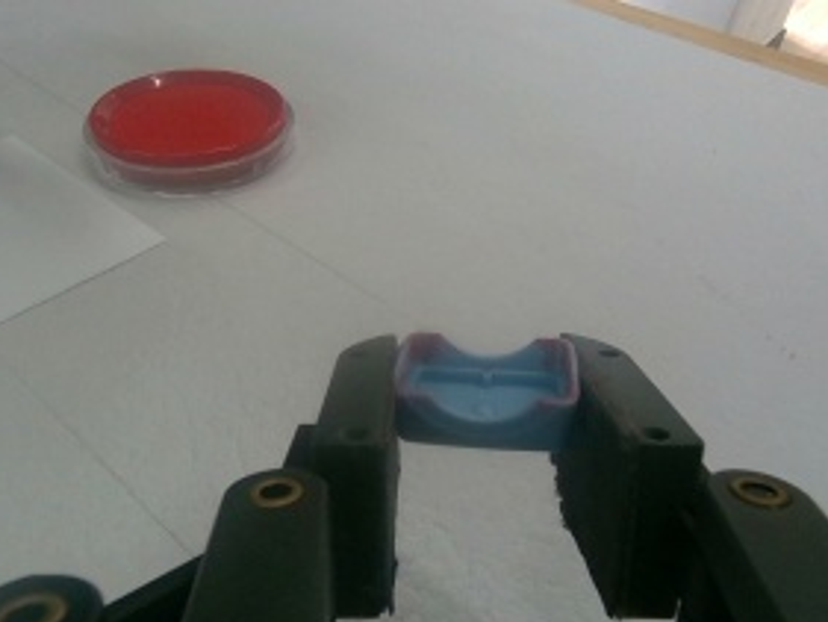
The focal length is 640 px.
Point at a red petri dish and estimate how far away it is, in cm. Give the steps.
Position in the image: (190, 128)
Edge pixels: (86, 131), (287, 131)
Apparent size = 287 - 86 = 201 px
Real size ≈ 7.4 cm
Depth = focal length · real size / apparent size = 640 · 7.4 / 201 = 23.6 cm
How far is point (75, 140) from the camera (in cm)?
26.1
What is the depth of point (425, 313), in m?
0.203
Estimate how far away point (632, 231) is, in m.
0.241
